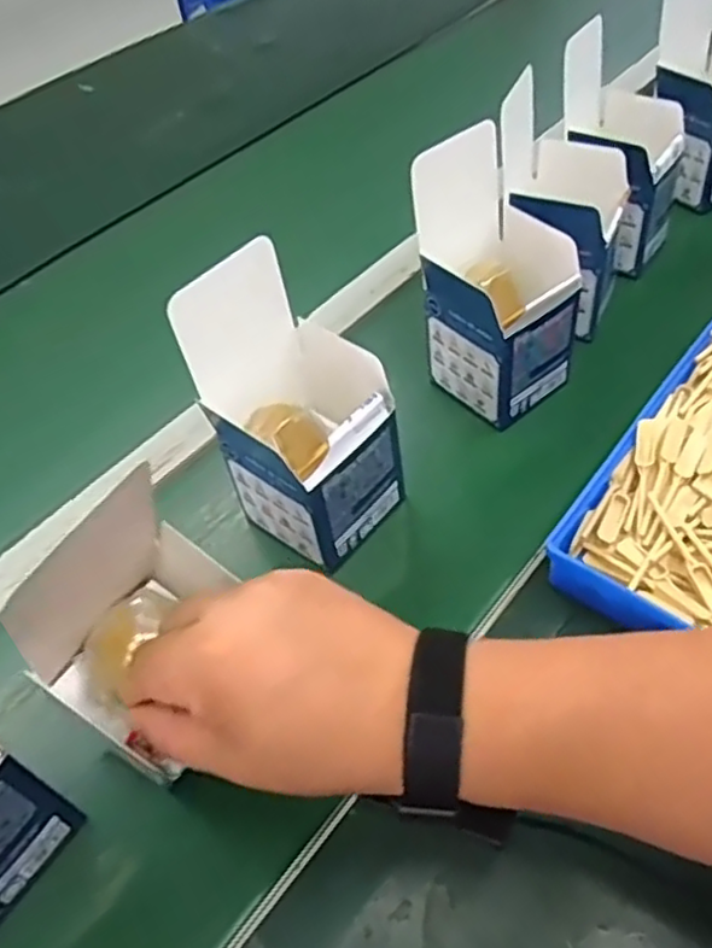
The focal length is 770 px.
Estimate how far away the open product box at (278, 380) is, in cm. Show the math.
Opposite edges: (233, 252), (352, 555)
Real size ≈ 20.1 cm
Size in pixels = √((352 − 233)² + (555 − 252)²) = 326 px
Distance from the camera = focal length × real size ÷ size in pixels = 770 × 20.1 ÷ 326 = 47.5 cm
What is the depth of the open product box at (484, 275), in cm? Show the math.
Opposite edges: (482, 120), (514, 422)
Real size ≈ 21.8 cm
Size in pixels = √((514 − 482)² + (422 − 120)²) = 304 px
Distance from the camera = focal length × real size ÷ size in pixels = 770 × 21.8 ÷ 304 = 55.2 cm
